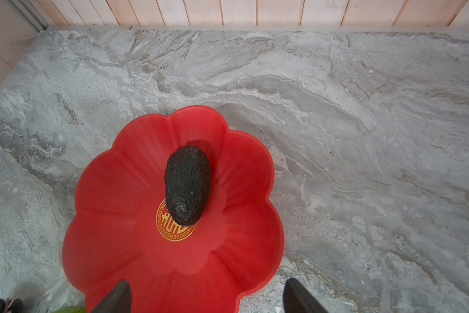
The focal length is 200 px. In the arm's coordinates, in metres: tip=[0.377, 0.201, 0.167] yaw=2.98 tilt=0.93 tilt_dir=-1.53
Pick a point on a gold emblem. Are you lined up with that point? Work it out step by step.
Gold emblem: pixel (172, 231)
Going straight down, the gripper lands at: (234, 282)
Gap right in the image ~ -0.081 m
Gap up in the image ~ 0.056 m
Image right, in the arm's axes = (cos(yaw), sin(yaw)) = (cos(2.98), sin(2.98)) = (-0.987, 0.161)
Image up, in the arm's axes = (-sin(yaw), cos(yaw)) = (-0.161, -0.987)
Move = gap right * image right + gap up * image up = -0.081 * (-0.987, 0.161) + 0.056 * (-0.161, -0.987) = (0.071, -0.068) m
New position = tip + move = (0.377, 0.201) + (0.071, -0.068) = (0.448, 0.133) m
Length of the move = sqrt(0.071**2 + (-0.068)**2) = 0.098 m
Lined up (within 0.02 m)? 0.098 >= 0.02, so no
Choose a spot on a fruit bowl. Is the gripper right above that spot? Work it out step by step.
Fruit bowl: pixel (103, 247)
Going straight down, the gripper lands at: (234, 282)
Gap right in the image ~ -0.162 m
Gap up in the image ~ 0.037 m
Image right, in the arm's axes = (cos(yaw), sin(yaw)) = (cos(2.98), sin(2.98)) = (-0.987, 0.161)
Image up, in the arm's axes = (-sin(yaw), cos(yaw)) = (-0.161, -0.987)
Move = gap right * image right + gap up * image up = -0.162 * (-0.987, 0.161) + 0.037 * (-0.161, -0.987) = (0.154, -0.063) m
New position = tip + move = (0.377, 0.201) + (0.154, -0.063) = (0.531, 0.138) m
Length of the move = sqrt(0.154**2 + (-0.063)**2) = 0.166 m
Lined up (within 0.02 m)? 0.166 >= 0.02, so no
